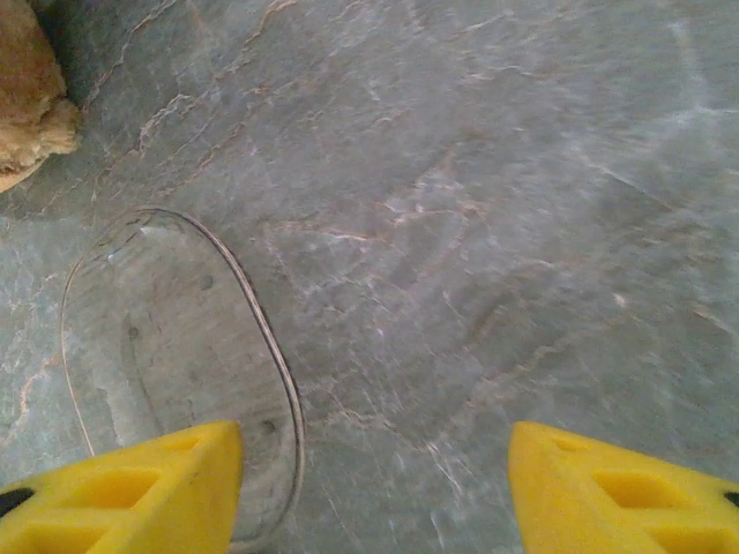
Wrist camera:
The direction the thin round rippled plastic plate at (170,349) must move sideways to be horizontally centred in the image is right.
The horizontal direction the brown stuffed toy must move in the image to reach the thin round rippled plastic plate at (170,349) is right.
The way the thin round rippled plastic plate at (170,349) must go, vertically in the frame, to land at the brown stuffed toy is up.
